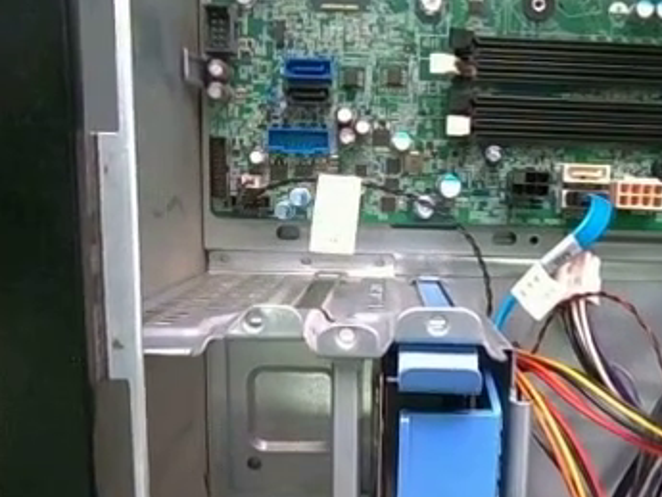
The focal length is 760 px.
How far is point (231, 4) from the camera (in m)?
0.26
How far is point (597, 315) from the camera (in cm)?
30.5
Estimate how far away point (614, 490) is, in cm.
31.7
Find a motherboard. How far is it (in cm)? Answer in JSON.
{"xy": [501, 43], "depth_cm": 26.8}
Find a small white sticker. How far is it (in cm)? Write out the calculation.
Pixel: (338, 192)
Endpoints: (331, 252), (340, 176)
Size in the image = sqrt((340 - 331)^2 + (252 - 176)^2) = 77 px
Real size ≈ 2.4 cm
Distance = focal length * real size / size in the image = 760 * 2.4 / 77 = 23.7 cm
